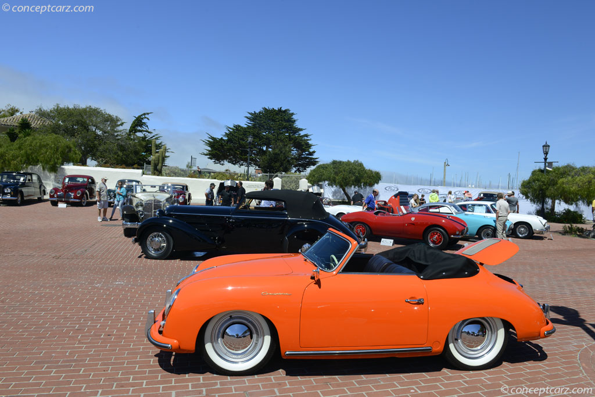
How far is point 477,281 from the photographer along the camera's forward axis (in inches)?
151

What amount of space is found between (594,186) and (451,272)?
15970 mm

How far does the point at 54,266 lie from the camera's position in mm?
7547

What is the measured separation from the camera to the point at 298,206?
28.1 feet

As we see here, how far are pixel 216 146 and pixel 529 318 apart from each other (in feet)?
187

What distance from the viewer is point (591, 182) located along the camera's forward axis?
1606 cm

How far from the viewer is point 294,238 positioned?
838 cm

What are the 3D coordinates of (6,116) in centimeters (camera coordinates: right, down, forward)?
(-3722, -1046, 5094)

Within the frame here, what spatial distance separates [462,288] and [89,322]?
4131 mm

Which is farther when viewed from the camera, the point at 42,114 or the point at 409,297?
the point at 42,114

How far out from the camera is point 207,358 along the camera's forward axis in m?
3.47

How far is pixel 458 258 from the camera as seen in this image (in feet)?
13.4

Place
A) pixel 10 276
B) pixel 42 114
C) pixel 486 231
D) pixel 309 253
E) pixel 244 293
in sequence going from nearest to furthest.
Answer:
pixel 244 293 → pixel 309 253 → pixel 10 276 → pixel 486 231 → pixel 42 114

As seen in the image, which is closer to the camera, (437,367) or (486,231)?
(437,367)

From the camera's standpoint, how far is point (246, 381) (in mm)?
3443

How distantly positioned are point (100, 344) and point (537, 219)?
15.4 meters

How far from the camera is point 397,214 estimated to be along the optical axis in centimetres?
1280

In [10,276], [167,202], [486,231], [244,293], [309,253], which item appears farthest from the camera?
[486,231]

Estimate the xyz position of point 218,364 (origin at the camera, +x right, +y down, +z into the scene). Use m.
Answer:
(-0.69, 1.45, 3.48)

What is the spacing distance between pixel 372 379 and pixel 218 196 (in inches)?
623

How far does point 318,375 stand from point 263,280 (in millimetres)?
996

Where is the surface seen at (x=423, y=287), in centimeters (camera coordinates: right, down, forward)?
(116, 82, 367)

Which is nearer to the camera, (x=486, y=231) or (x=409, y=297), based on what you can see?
(x=409, y=297)
